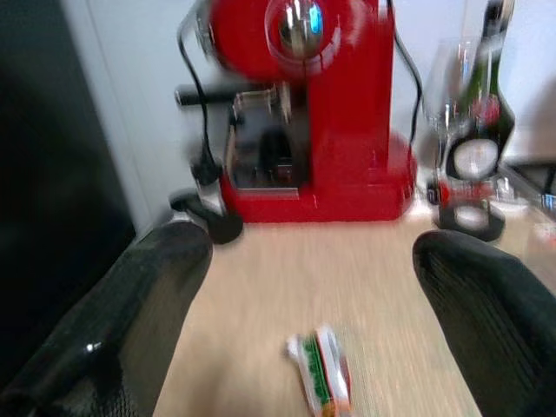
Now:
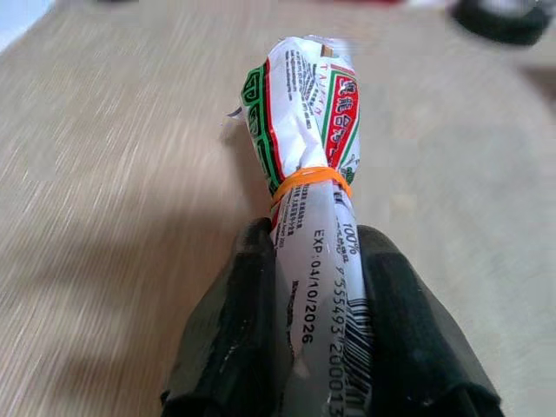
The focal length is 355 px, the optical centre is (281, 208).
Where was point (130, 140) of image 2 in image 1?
[241, 340]
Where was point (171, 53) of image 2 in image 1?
[256, 278]
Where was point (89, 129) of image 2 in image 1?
[218, 335]
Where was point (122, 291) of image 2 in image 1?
out of view
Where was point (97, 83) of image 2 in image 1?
[218, 304]
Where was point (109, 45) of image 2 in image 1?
[220, 276]
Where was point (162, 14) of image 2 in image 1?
[248, 249]
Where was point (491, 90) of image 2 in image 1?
hidden
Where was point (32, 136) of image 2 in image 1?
[190, 342]
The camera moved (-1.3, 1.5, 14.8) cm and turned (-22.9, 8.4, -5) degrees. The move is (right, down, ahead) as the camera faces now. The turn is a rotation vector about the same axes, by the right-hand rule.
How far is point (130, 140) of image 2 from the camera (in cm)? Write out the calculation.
Match in image 1: (241, 340)
Lens distortion: small
Without the rotation = (241, 340) rotated by (22.9, -8.4, 5) degrees = (186, 188)
Shift in x = 186 − 130 = 56 px
Pixels from centre = 186 − 281 = -95 px
Depth = (focal length × move right − pixels from centre × move ahead) / shift = (355 × (-1.3) − (-95) × 14.8) / 56 = (-461.5 − (-1406)) / 56 = 944.5 / 56 = 16.9 cm
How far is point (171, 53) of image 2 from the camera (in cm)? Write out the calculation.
Match in image 1: (256, 278)
Lens distortion: small
Without the rotation = (256, 278) rotated by (22.9, -8.4, 5) degrees = (202, 129)
Shift in y = 129 − 53 = 76 px
Pixels from centre = 129 − 208 = -79 px
Depth = (focal length × move down − pixels from centre × move ahead) / shift = (355 × 1.5 − (-79) × 14.8) / 76 = (532.5 − (-1169.2)) / 76 = 1701.7 / 76 = 22.4 cm
